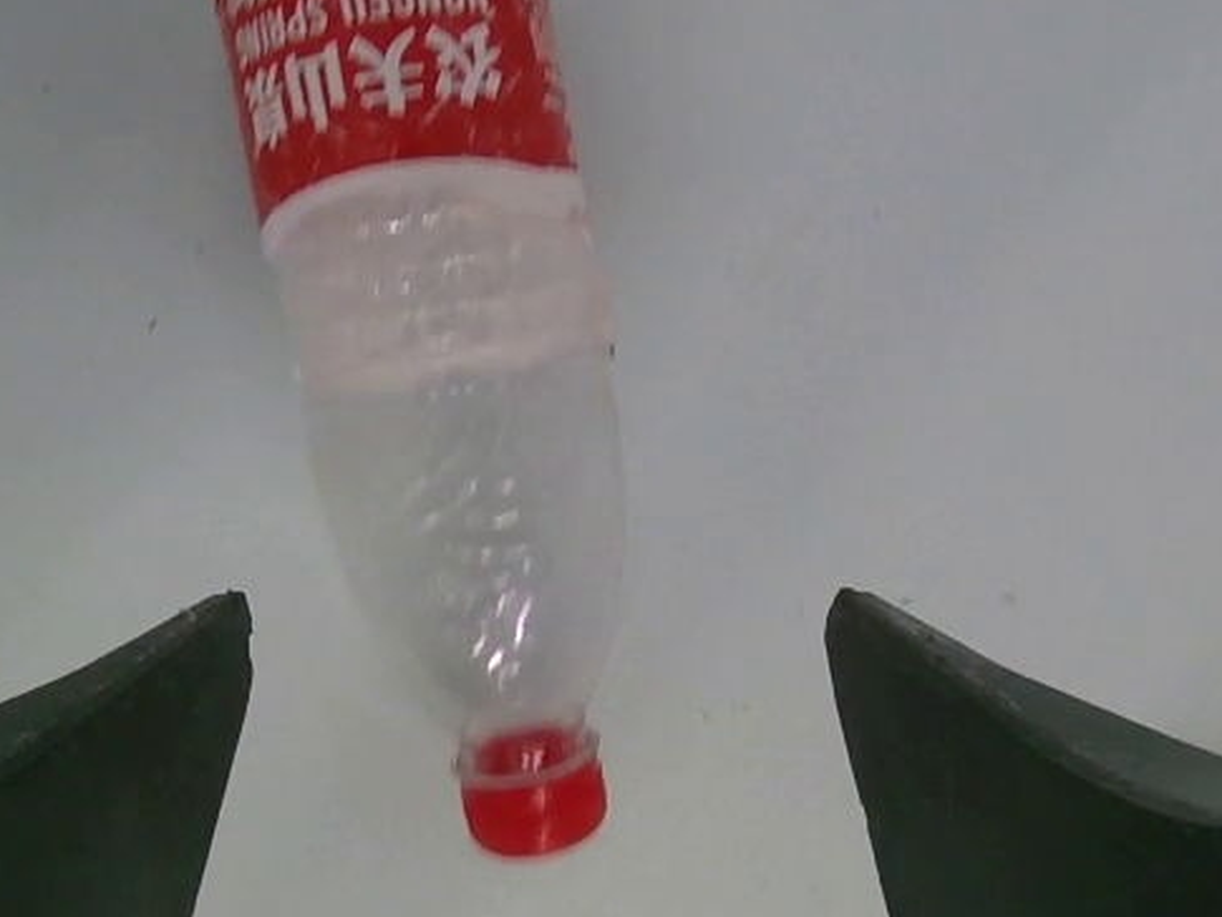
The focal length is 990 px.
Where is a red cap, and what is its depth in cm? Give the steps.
Location: (532, 779)
Opposite edges: (463, 805), (602, 778)
Apparent size = sqrt((602 - 463)**2 + (805 - 778)**2) = 142 px
Physical size ~ 3.0 cm
Distance = focal length * physical size / apparent size = 990 * 3.0 / 142 = 20.9 cm
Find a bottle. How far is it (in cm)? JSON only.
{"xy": [386, 28], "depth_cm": 15.9}
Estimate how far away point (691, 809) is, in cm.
25.7
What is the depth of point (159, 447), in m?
0.224
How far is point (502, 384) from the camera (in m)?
0.185
